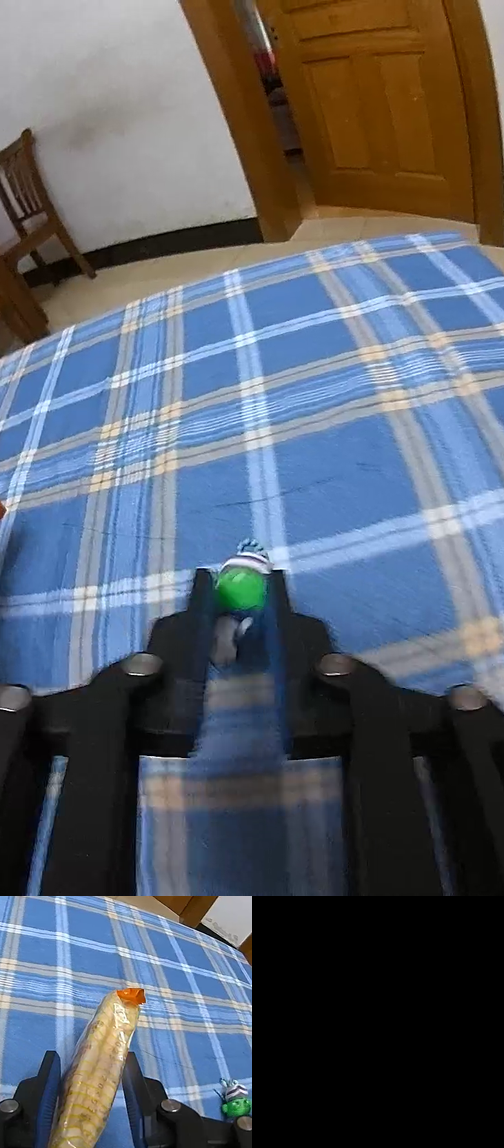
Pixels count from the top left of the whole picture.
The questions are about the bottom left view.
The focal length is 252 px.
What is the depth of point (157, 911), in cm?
170.8
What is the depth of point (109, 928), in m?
0.282
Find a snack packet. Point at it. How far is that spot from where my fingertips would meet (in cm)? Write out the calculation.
Where the fingertips would meet: at (93, 1059), depth: about 13.1 cm
Snack packet: at (97, 1083), depth: about 10.0 cm
Forward = object depth - fingertip depth = 10.0 - 13.1 = -3.1 cm
Right of the fingertips: about 0.2 cm
Down from the fingertips: about 0.3 cm
Total distance = sqrt(forward^2 + right^2 + down^2) = sqrt((-3.1)^2 + 0.2^2 + 0.3^2) = 3.1 cm
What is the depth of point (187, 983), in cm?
27.3
